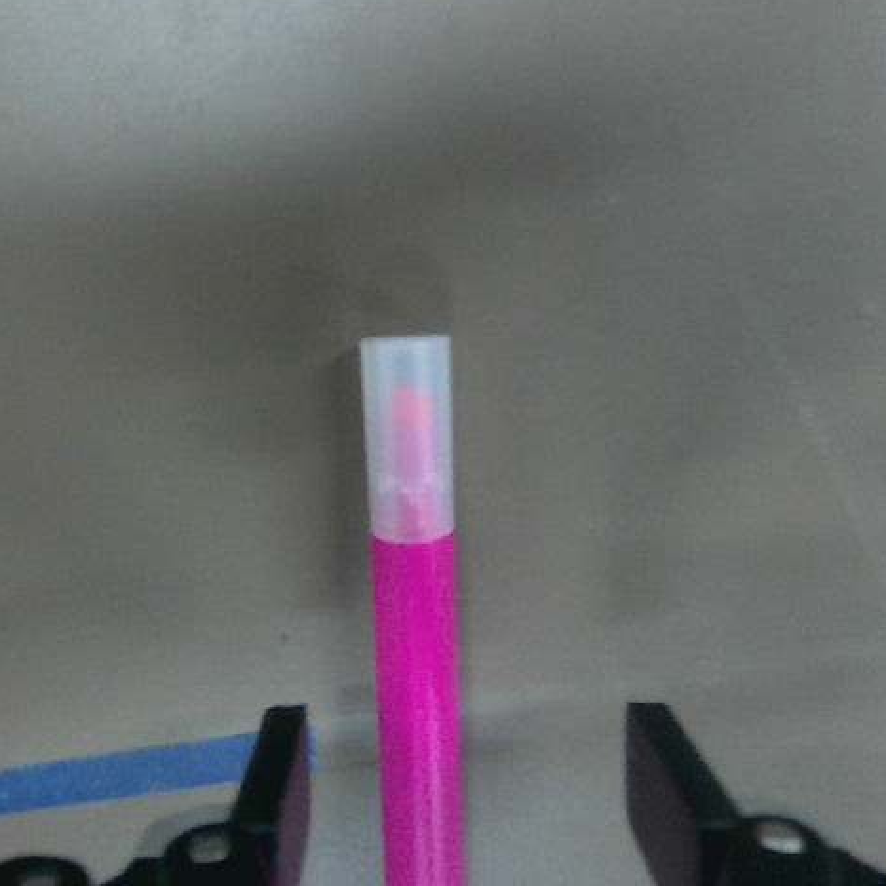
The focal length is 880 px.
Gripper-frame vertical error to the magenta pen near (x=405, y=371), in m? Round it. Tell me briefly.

0.07 m up in the wrist view.

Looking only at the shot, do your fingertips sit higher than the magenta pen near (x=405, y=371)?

No.

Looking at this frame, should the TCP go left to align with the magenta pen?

Yes

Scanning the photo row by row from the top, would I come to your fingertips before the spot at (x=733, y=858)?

Yes.

